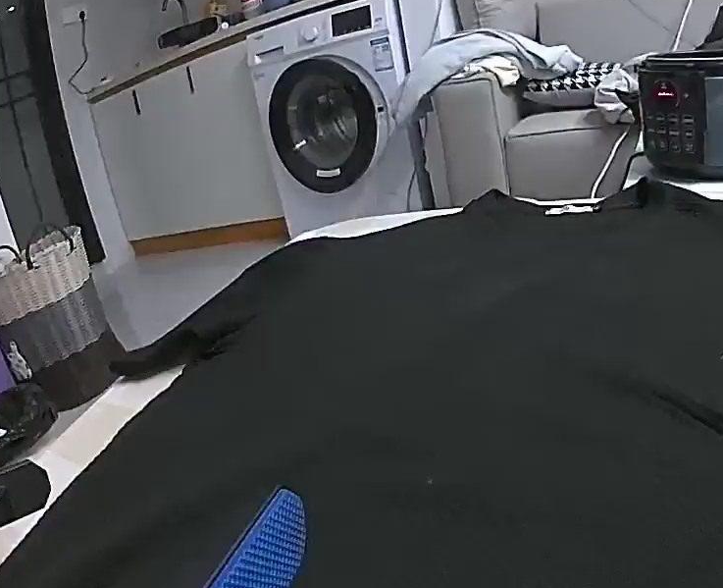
The point at [112, 492] is at a depth of 0.4 metres.
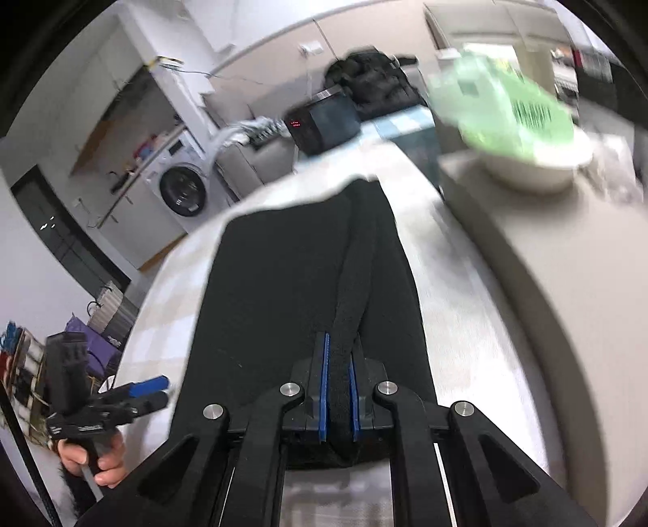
The point at [126, 354] is at a depth of 0.4 metres.
